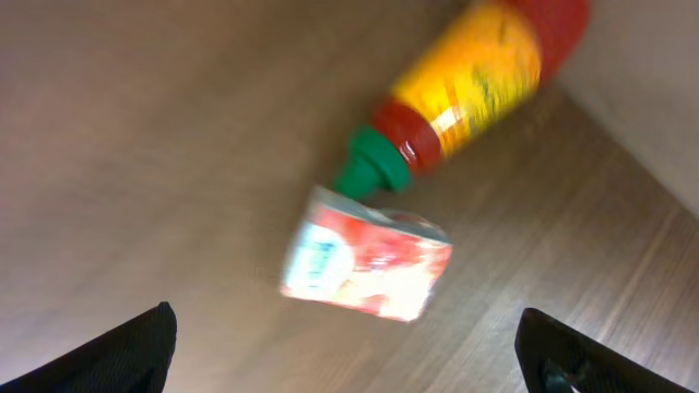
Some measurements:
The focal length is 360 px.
What's the camera depth reading for the spot at [637, 307]?
24.6 cm
What's the camera depth reading for the spot at [154, 188]?
19.4 cm
What's the camera depth reading for the spot at [449, 364]?
21.3 cm
What's the camera depth reading for the spot at [177, 283]?
19.0 cm
